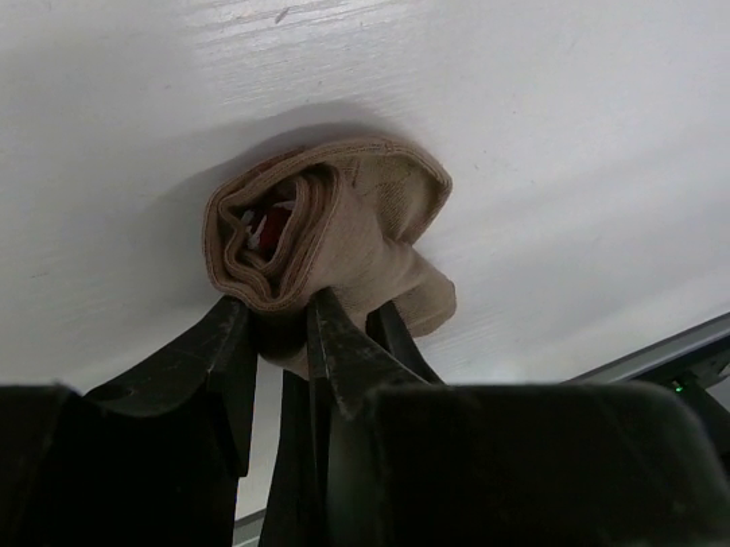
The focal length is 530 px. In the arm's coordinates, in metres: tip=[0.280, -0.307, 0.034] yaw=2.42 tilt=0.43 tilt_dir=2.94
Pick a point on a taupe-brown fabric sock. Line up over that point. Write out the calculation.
Taupe-brown fabric sock: pixel (367, 196)
Where the gripper would land: (282, 288)
Error right in the image ≈ 0.035 m
Error up in the image ≈ 0.012 m
Image right, in the arm's axes = (cos(yaw), sin(yaw)) = (cos(2.42), sin(2.42)) = (-0.751, 0.661)
Image up, in the arm's axes = (-sin(yaw), cos(yaw)) = (-0.661, -0.751)
Move = error right × image right + error up × image up = 0.035 × (-0.751, 0.661) + 0.012 × (-0.661, -0.751) = (-0.034, 0.014) m
Goal = tip + move = (0.280, -0.307) + (-0.034, 0.014) = (0.246, -0.293) m
Length of the move = √((-0.034)² + 0.014²) = 0.037 m
Lined up already (within 0.02 m)? 0.037 ≥ 0.02, so no
